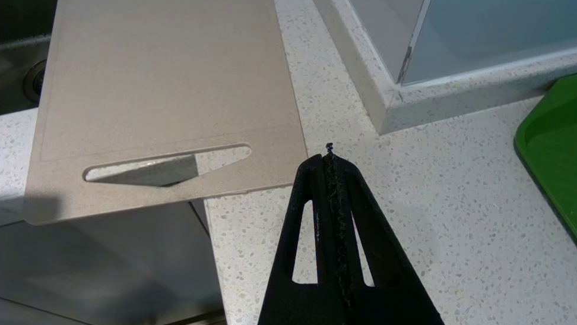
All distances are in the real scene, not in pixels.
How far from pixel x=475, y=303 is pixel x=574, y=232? Looks like 10.1 centimetres.
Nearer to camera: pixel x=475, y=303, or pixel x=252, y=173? Pixel x=475, y=303 sits closer.
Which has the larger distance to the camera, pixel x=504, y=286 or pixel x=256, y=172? The farther one is pixel x=256, y=172.
